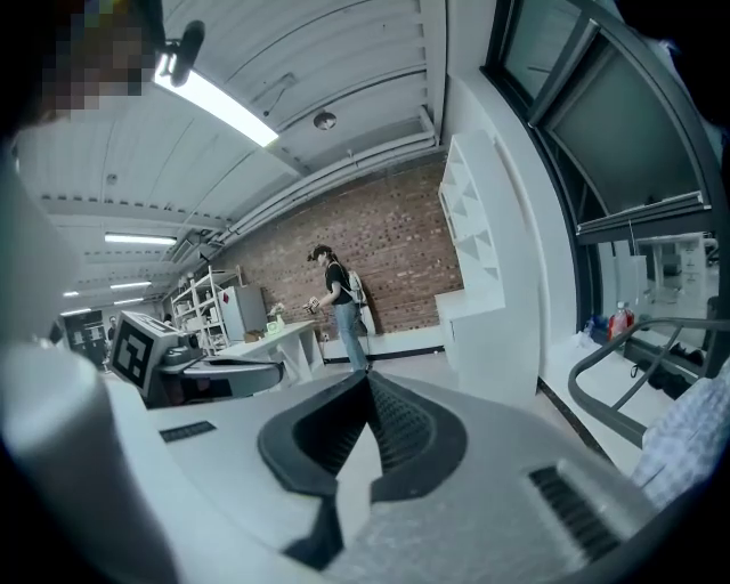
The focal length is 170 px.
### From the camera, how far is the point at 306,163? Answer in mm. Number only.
2048

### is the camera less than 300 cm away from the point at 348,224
Yes.

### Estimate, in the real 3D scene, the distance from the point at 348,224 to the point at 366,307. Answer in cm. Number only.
116.3

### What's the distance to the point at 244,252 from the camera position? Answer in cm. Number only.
295.6

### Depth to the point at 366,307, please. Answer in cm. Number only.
217.3

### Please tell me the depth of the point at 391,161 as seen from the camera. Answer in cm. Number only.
194.3

